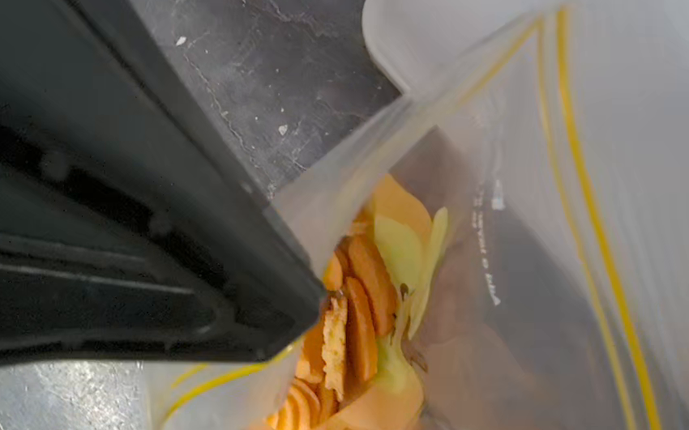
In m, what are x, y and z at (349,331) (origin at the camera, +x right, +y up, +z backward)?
(-0.001, -0.043, -0.225)

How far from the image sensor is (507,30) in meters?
0.309

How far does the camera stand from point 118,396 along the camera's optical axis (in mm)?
264

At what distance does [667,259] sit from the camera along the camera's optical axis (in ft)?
0.979

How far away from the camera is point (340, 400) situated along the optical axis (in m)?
0.217

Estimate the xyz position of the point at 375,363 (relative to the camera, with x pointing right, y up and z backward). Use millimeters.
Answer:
(9, -55, -230)

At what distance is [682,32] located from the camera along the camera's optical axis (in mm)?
320

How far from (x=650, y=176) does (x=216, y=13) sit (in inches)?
9.19

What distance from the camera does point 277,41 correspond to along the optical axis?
306 mm

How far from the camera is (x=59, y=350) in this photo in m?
0.072

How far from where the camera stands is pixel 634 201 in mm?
302

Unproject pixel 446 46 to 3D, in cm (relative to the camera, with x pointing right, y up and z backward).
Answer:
(4.9, 8.4, -30.9)

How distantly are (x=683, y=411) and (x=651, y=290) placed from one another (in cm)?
4.9

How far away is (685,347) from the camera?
0.957 ft
